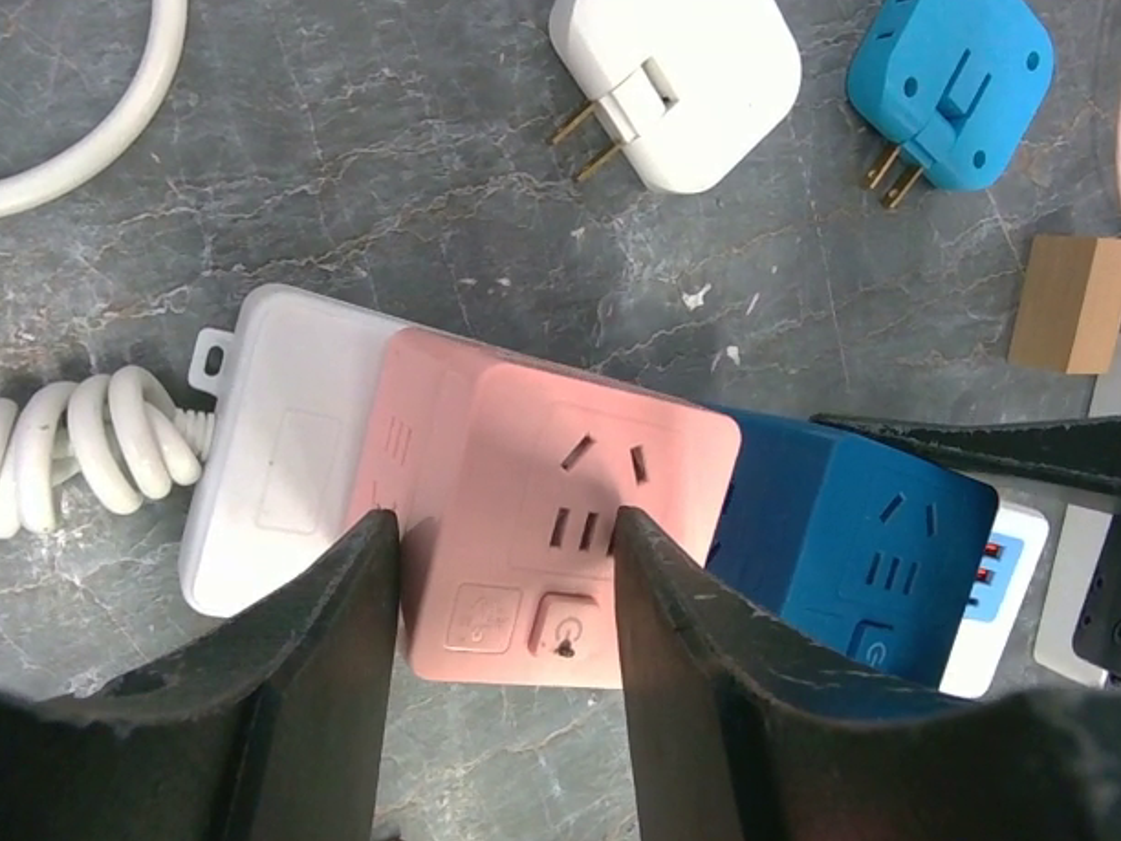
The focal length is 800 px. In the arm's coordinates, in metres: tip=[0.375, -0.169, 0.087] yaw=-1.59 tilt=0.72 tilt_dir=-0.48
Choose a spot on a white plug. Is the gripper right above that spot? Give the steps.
White plug: at (682, 61)
Going straight down, the gripper lands at: (504, 528)
Offset right in the image ~ 0.075 m
Offset up in the image ~ 0.097 m
Image right, in the arm's axes = (cos(yaw), sin(yaw)) = (cos(-1.59), sin(-1.59)) = (-0.019, -1.000)
Image up, in the arm's axes = (-sin(yaw), cos(yaw)) = (1.000, -0.019)
Move = offset right * image right + offset up * image up = 0.075 * (-0.019, -1.000) + 0.097 * (1.000, -0.019) = (0.096, -0.077) m
Target = tip + move = (0.375, -0.169) + (0.096, -0.077) = (0.471, -0.246) m
Length of the move = sqrt(0.096**2 + (-0.077)**2) = 0.123 m
Lined up (within 0.02 m)? 0.123 >= 0.02, so no
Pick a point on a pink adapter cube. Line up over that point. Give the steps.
Pink adapter cube: at (515, 446)
Going straight down, the gripper lands at: (504, 528)
Offset right in the image ~ -0.001 m
Offset up in the image ~ 0.018 m
Image right, in the arm's axes = (cos(yaw), sin(yaw)) = (cos(-1.59), sin(-1.59)) = (-0.019, -1.000)
Image up, in the arm's axes = (-sin(yaw), cos(yaw)) = (1.000, -0.019)
Move = offset right * image right + offset up * image up = -0.001 * (-0.019, -1.000) + 0.018 * (1.000, -0.019) = (0.018, 0.001) m
Target = tip + move = (0.375, -0.169) + (0.018, 0.001) = (0.393, -0.168) m
Length of the move = sqrt(0.018**2 + 0.001**2) = 0.018 m
Lined up before moving (within 0.02 m)? 0.018 < 0.02, so yes
